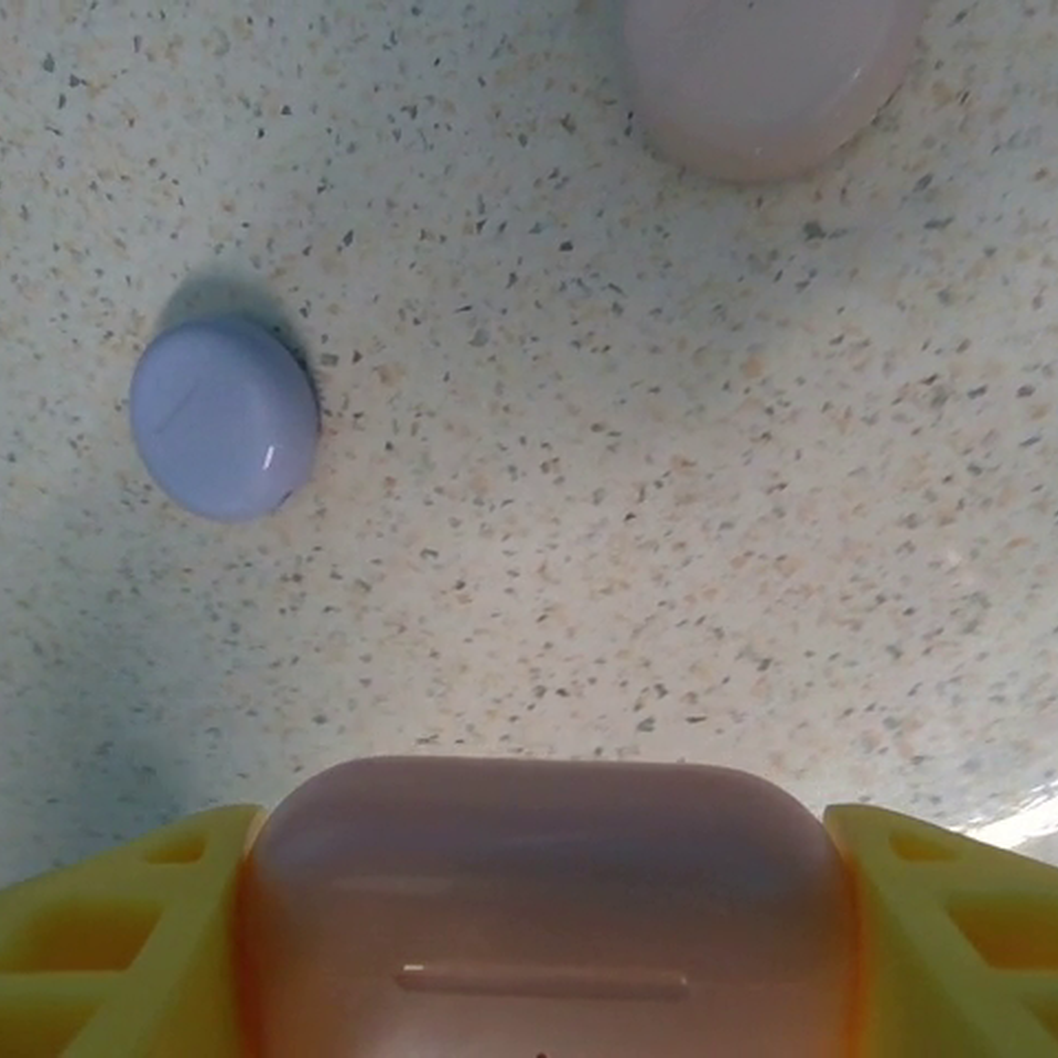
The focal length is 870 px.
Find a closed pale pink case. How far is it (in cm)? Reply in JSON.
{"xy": [768, 78], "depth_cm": 13.7}
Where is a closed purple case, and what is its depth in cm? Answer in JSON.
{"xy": [223, 415], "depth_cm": 19.7}
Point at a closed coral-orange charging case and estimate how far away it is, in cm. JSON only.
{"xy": [547, 893], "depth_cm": 7.7}
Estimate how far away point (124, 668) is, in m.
0.26
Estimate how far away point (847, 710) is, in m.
0.18
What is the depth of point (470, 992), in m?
0.08
